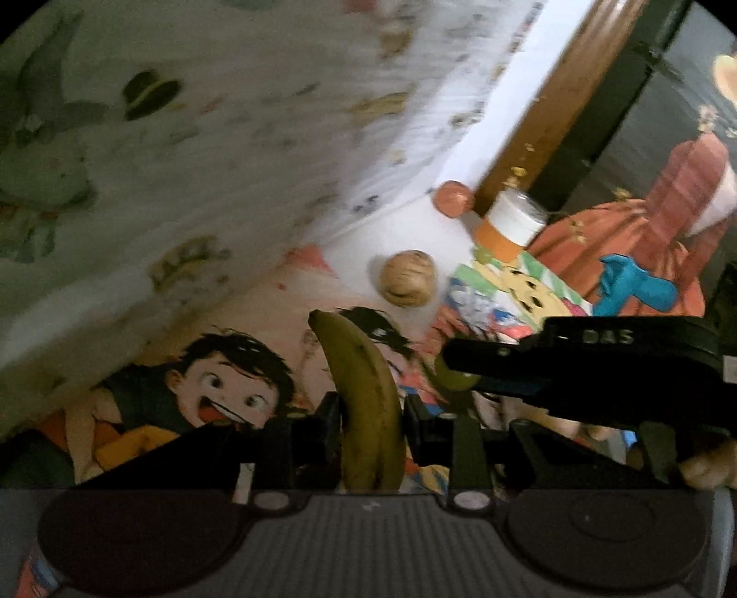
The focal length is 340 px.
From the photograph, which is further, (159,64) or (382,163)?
(382,163)

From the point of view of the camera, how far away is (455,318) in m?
0.35

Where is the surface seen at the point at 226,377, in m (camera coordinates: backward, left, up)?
(-0.196, 0.089, -0.036)

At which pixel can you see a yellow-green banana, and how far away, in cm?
(364,396), 12.5 cm

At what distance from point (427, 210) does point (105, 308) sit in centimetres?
49.0

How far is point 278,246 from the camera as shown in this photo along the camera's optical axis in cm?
20.4

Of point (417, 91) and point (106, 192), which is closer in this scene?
point (106, 192)

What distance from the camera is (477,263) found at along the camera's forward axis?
47.9 centimetres

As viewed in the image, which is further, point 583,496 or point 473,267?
point 473,267

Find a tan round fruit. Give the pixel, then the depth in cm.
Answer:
(408,277), 29.4 cm

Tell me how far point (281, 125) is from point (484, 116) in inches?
20.46

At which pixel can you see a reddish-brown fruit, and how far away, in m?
(454, 198), 0.516 m

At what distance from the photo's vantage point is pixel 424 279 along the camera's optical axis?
30.0cm

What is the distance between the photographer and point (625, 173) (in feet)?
1.86

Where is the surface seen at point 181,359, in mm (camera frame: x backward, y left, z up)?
(-184, 115, -25)

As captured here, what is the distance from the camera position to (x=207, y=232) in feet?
0.42

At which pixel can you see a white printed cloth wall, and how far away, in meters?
[207, 161], 0.101 meters

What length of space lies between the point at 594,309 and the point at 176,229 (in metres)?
0.93

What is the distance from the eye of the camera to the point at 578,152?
0.60 metres

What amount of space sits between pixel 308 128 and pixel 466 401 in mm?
236

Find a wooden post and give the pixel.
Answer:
(553, 101)

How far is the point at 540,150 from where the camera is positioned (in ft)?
1.58
